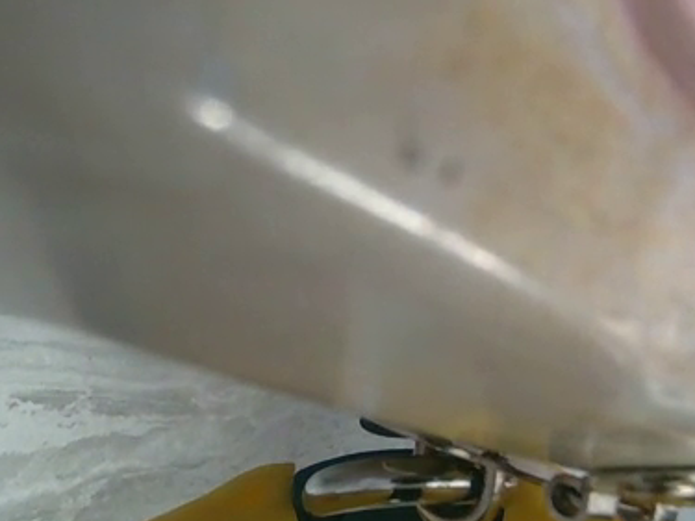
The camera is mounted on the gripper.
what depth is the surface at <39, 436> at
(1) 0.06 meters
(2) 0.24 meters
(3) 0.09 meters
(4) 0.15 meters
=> 4
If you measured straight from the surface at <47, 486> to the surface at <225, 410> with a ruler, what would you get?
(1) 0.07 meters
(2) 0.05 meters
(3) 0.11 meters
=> 2
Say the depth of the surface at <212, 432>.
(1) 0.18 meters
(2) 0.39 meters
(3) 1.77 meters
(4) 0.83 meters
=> 1
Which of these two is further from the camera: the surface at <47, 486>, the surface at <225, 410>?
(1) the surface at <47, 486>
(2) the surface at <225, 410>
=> 2
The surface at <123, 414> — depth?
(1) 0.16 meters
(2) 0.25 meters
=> 1
